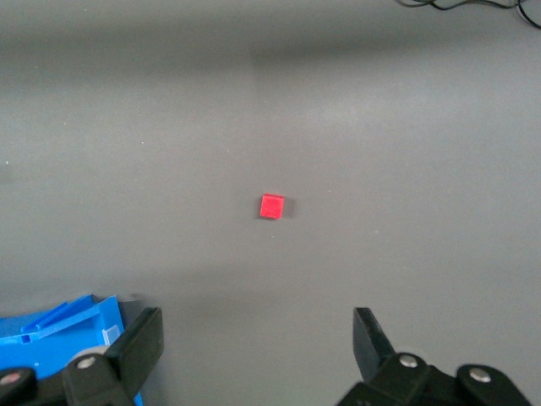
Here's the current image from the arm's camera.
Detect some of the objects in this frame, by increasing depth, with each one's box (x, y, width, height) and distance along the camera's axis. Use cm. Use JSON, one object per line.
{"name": "red cube", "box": [260, 194, 24, 25], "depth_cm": 56.2}
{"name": "blue plastic bin", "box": [0, 294, 123, 85], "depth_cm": 64.1}

